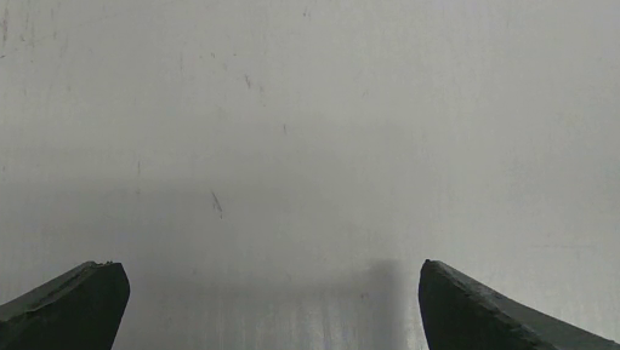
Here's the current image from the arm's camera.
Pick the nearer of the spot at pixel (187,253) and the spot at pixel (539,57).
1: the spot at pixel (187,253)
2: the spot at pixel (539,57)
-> 1
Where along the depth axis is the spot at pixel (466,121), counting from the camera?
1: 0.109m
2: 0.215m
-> 2
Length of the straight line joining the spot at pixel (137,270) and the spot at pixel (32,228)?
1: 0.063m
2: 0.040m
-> 2
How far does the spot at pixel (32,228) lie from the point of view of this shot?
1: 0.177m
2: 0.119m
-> 1
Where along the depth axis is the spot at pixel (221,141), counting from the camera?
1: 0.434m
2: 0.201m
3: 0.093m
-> 2
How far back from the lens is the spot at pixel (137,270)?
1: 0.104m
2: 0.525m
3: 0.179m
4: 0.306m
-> 3
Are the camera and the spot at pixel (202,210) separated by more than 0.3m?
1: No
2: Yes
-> 1
